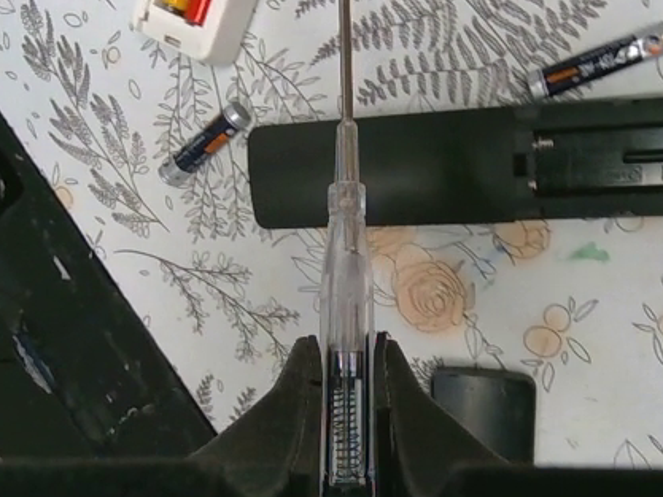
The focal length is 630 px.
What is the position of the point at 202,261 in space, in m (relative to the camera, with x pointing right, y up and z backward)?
(-0.053, -0.005, -0.259)

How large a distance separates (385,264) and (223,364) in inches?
3.33

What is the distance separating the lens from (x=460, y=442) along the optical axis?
0.279ft

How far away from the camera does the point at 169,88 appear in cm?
25.2

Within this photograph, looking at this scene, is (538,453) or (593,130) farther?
(538,453)

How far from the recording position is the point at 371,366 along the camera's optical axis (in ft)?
0.43

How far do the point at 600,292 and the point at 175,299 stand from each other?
16.8cm

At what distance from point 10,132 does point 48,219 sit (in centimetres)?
4.2

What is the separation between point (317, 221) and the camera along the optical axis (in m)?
0.23

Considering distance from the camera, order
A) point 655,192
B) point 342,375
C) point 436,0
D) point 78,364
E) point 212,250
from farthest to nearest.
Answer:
point 78,364, point 212,250, point 436,0, point 655,192, point 342,375

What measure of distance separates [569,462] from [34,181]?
0.25m

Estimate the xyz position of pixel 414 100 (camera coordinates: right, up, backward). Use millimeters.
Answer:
(29, 51, -218)

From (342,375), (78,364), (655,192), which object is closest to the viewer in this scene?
(342,375)

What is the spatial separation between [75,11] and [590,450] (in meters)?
0.26

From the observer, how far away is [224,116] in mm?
234

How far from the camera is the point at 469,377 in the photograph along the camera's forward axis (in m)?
0.22

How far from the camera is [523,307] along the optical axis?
21.6 cm

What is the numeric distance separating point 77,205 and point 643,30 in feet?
0.75

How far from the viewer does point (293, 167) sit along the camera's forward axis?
0.22 metres

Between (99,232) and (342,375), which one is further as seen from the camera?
(99,232)

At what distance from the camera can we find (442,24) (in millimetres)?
211

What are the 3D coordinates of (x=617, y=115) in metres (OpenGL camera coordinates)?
(0.087, 0.040, -0.186)

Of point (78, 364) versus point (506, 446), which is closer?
point (506, 446)
